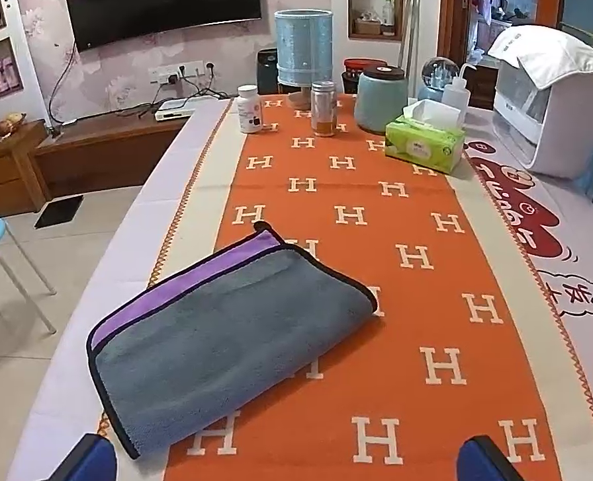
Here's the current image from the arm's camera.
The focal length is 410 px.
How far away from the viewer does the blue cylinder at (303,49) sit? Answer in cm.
Depth: 86.9 centimeters.

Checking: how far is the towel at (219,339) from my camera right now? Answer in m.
0.409 meters.

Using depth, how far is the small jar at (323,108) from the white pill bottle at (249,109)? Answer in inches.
Somewhere around 6.0 inches.

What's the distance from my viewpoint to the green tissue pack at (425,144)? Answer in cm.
Close to 69.9 centimeters.

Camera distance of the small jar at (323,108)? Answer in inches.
31.6 inches or so.

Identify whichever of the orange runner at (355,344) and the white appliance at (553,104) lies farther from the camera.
The white appliance is more distant.

